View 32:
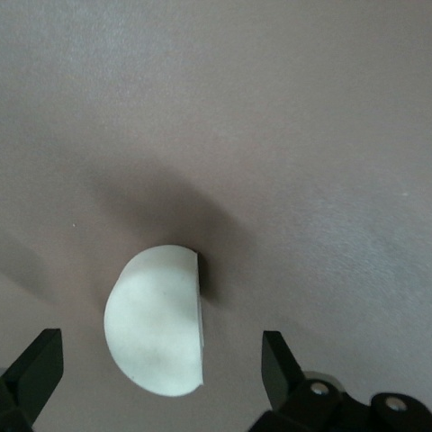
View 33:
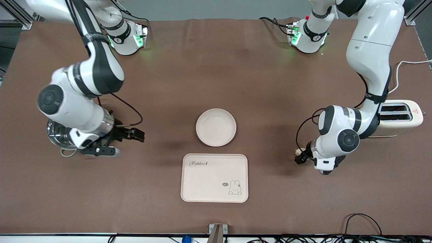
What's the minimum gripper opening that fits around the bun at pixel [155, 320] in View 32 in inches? 1.7
